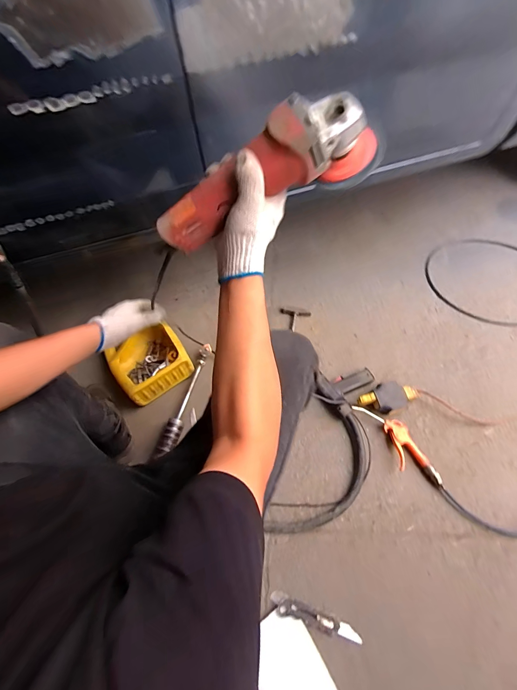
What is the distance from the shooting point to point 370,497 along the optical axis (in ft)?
2.533

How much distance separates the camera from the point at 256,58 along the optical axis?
0.526 metres

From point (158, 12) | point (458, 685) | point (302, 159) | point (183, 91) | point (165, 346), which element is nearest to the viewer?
point (302, 159)

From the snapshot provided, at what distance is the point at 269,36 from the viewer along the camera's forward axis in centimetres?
50.5

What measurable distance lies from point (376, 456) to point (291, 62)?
34.49 inches

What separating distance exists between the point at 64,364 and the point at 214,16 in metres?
0.567

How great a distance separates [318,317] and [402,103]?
0.585 meters

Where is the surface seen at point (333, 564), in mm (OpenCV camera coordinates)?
(175, 511, 720)

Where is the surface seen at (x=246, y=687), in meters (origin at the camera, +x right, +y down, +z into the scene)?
(-0.007, 0.183, 0.165)

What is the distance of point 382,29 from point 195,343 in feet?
2.735

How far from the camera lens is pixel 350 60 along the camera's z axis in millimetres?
578

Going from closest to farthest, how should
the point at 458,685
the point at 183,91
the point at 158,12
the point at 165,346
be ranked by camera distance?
the point at 158,12 → the point at 183,91 → the point at 458,685 → the point at 165,346

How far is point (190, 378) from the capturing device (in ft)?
3.110

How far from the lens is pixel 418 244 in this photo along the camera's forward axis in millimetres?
1163

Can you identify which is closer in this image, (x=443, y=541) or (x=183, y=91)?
(x=183, y=91)

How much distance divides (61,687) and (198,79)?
0.720 metres

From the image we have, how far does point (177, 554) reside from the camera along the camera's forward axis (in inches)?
8.10

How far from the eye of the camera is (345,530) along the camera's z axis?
75.0 centimetres

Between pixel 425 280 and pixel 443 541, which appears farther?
pixel 425 280

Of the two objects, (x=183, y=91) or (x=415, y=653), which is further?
(x=415, y=653)

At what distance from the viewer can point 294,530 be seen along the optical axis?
29.21 inches

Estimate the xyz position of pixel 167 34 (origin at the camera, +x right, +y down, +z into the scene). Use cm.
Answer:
(-13.7, -46.8, 46.5)

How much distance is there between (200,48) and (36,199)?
16.35 inches
